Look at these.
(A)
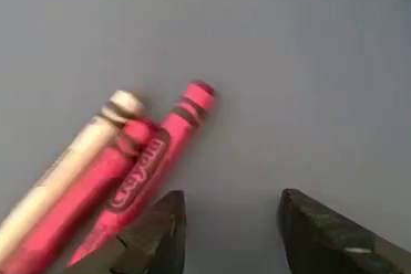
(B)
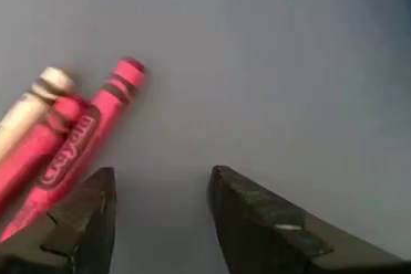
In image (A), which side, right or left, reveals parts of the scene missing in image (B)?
Left

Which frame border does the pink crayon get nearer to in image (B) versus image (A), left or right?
Left

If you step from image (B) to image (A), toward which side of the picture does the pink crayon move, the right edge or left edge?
Right edge

